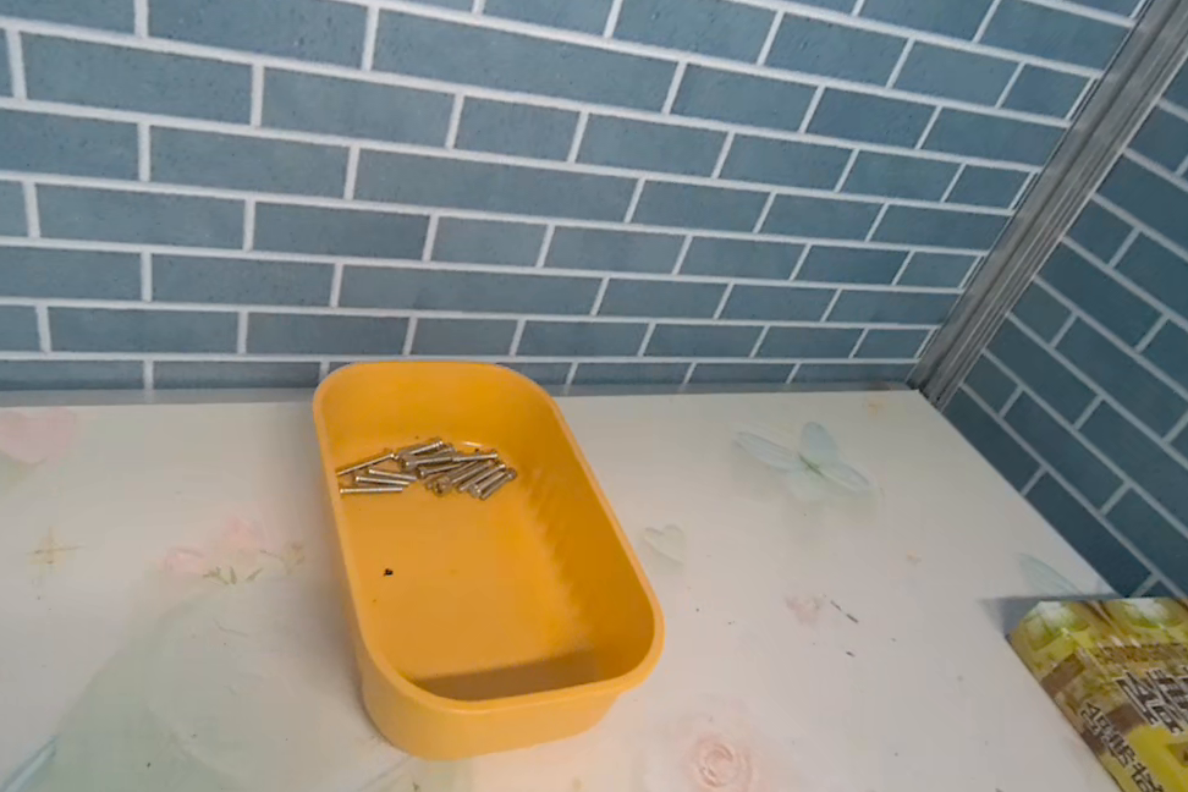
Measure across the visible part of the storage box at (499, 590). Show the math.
Physical size ≈ 23.6 cm
Edge pixels: (460, 361), (527, 747)
Apparent size = √((527 − 460)² + (747 − 361)²) = 392 px
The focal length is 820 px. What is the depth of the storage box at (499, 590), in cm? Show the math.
Depth = focal length × physical size ÷ apparent size = 820 × 23.6 ÷ 392 = 49.4 cm
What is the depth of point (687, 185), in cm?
62.8
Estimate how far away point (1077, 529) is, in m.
0.75
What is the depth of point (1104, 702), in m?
0.53
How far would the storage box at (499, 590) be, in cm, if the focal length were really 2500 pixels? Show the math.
Depth = focal length × physical size ÷ apparent size = 2500 × 23.6 ÷ 392 = 150.5 cm
